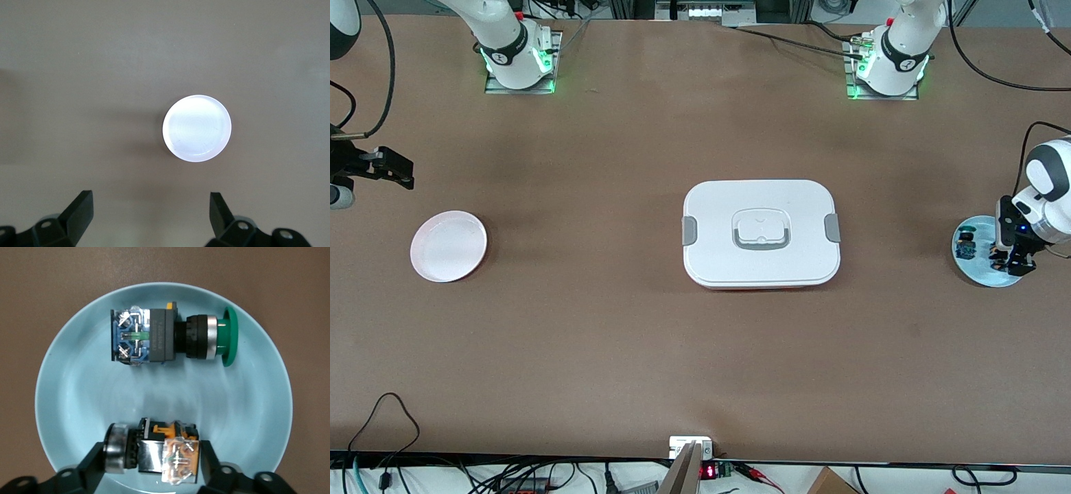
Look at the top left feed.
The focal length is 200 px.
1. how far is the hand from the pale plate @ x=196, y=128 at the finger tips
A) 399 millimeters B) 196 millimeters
A
